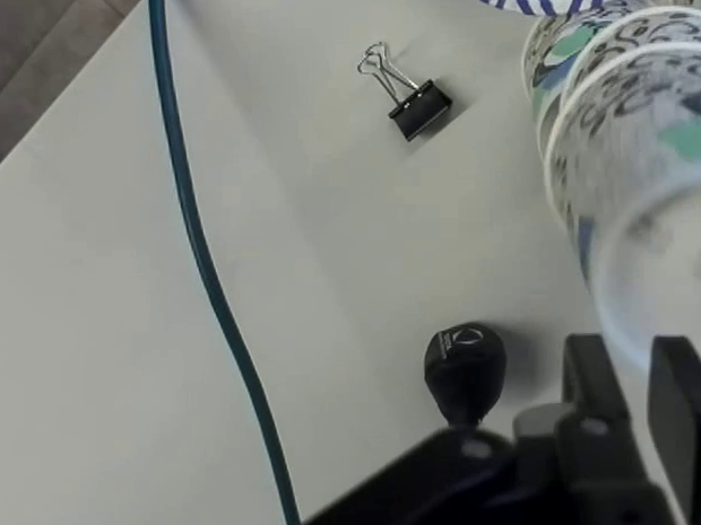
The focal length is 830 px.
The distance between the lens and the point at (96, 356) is 654 mm.
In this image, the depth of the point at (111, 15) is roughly 1452 mm.
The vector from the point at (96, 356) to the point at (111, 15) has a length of 949 mm.
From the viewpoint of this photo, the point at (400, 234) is 541 mm away.
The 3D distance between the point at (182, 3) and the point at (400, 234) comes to 185 mm.
